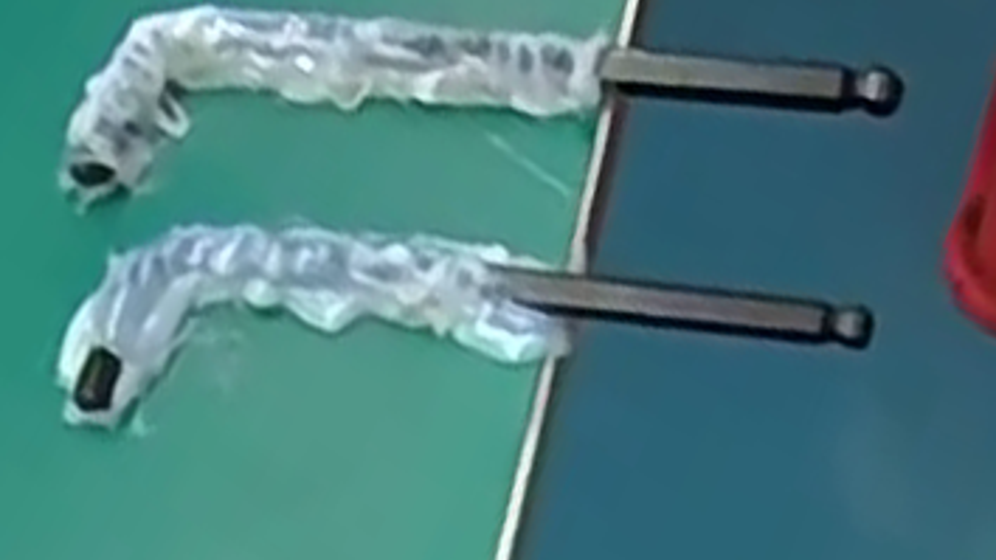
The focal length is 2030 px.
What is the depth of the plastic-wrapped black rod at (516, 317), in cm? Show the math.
Endpoints: (64, 393), (863, 307)
True span ≈ 16.3 cm
Span in the image = √((863 − 64)² + (393 − 307)²) = 804 px
Distance = focal length × true span ÷ span in the image = 2030 × 16.3 ÷ 804 = 41.2 cm
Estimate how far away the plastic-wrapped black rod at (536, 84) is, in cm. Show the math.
Endpoints: (60, 158), (889, 67)
True span ≈ 18.7 cm
Span in the image = √((889 − 60)² + (158 − 67)²) = 834 px
Distance = focal length × true span ÷ span in the image = 2030 × 18.7 ÷ 834 = 45.5 cm
